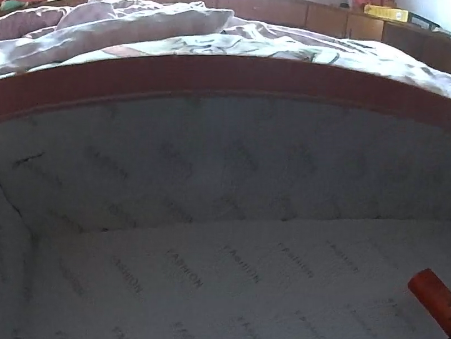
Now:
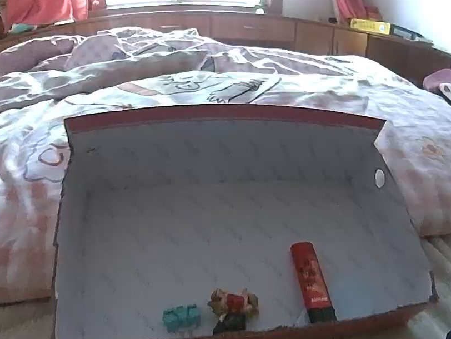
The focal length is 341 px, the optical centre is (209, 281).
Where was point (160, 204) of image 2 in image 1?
[172, 269]
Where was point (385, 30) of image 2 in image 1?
[403, 18]
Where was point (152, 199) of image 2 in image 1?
[156, 257]
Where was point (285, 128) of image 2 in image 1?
[425, 138]
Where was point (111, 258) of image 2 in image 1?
out of view
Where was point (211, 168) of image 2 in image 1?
[274, 197]
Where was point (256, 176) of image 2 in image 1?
[346, 213]
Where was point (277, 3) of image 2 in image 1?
out of view
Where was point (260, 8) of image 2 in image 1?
out of view
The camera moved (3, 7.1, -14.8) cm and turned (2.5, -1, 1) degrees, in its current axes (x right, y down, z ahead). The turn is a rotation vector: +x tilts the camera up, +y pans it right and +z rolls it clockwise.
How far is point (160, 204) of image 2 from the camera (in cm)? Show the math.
Match in image 1: (172, 269)
Lens distortion: small
With the camera's turn undone = (172, 269) rotated by (-2.5, 1, -1) degrees = (178, 284)
Shift in y = 284 - 204 = 80 px
Pixels from centre = 284 - 281 = 3 px
Depth = (focal length * move down - pixels from centre * move ahead) / shift = (341 * 7.1 - 3 * (-14.8)) / 80 = (2421.1 - (-44.4)) / 80 = 2465.5 / 80 = 30.8 cm
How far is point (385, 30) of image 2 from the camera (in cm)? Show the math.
Match in image 1: (403, 18)
Lens distortion: too large to triangulate
Estimated depth: about 159.2 cm
